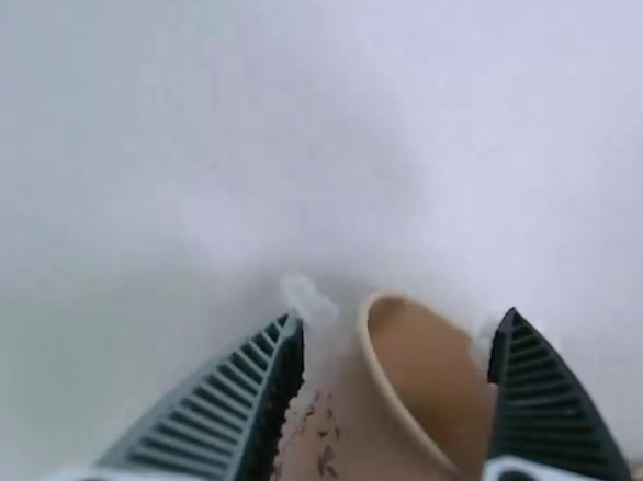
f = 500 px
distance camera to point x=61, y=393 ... 18 cm
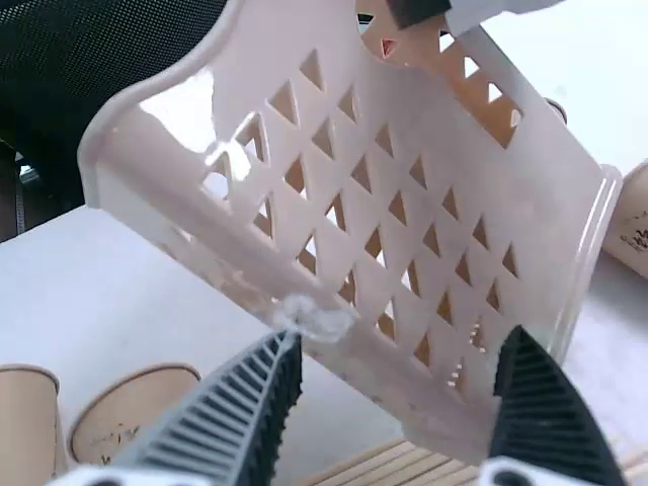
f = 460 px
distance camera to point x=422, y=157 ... 16 cm
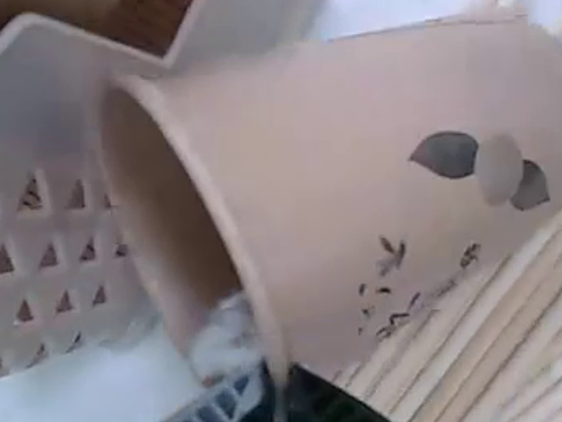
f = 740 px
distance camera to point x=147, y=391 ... 26 cm
